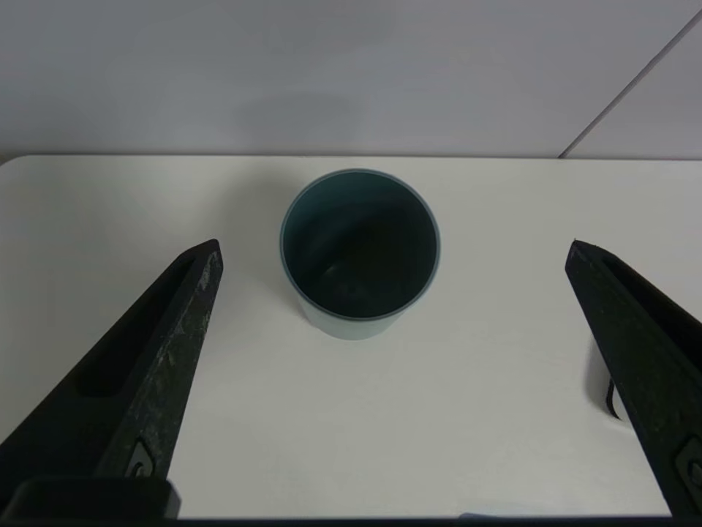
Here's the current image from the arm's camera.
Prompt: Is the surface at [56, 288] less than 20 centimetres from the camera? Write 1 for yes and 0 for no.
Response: 0

